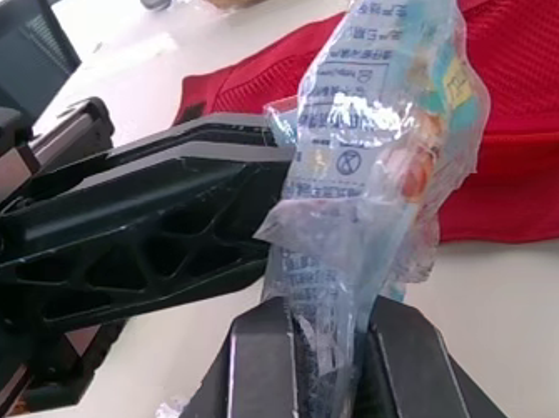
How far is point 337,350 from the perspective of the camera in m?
0.08

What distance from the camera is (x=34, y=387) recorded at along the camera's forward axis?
14.1cm

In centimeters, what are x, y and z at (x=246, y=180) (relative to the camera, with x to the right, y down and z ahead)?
(-0.6, -0.5, 11.4)

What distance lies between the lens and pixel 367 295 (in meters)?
0.09

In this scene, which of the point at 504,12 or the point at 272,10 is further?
the point at 272,10

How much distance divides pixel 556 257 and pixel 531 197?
0.082 feet

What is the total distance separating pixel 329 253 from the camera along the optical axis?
3.52 inches

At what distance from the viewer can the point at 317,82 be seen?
10.2 cm

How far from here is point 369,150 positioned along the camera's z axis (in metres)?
0.09

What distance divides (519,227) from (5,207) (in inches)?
7.18

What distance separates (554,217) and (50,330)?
0.595ft

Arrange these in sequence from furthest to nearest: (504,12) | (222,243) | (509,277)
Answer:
1. (504,12)
2. (509,277)
3. (222,243)

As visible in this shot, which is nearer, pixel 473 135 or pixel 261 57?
pixel 473 135

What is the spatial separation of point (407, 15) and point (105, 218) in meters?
0.06

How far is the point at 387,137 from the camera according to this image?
95 millimetres

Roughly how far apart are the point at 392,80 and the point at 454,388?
47mm

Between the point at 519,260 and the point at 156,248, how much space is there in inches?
6.60

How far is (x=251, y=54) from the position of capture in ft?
1.68

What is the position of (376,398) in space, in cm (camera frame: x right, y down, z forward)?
(1.1, 2.1, 7.2)

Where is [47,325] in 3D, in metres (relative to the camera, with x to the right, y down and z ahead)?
(-0.050, 0.025, 0.137)

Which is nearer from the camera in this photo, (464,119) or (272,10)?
(464,119)

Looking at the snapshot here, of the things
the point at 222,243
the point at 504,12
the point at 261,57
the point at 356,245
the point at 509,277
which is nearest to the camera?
the point at 356,245

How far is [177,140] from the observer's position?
0.13 metres
